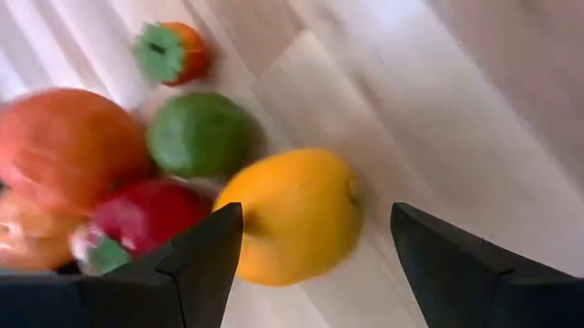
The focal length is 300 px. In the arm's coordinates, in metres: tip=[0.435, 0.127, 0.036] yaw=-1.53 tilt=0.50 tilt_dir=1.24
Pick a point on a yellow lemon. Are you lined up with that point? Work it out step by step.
Yellow lemon: pixel (292, 214)
Where the gripper would land: (324, 215)
Gap right in the picture: about -0.011 m
Gap up in the picture: about 0.000 m
Picture right, in the arm's axes = (cos(yaw), sin(yaw)) = (cos(-1.53), sin(-1.53)) = (0.041, -0.999)
Picture up, in the arm's axes = (-sin(yaw), cos(yaw)) = (0.999, 0.041)
Move = gap right * picture right + gap up * picture up = -0.011 * (0.041, -0.999) + 0.000 * (0.999, 0.041) = (0.000, 0.011) m
New position = tip + move = (0.435, 0.127) + (0.000, 0.011) = (0.435, 0.138) m
Distance to move = sqrt(0.000^2 + 0.011^2) = 0.011 m
Lined up (within 0.02 m)? 0.011 < 0.02, so yes
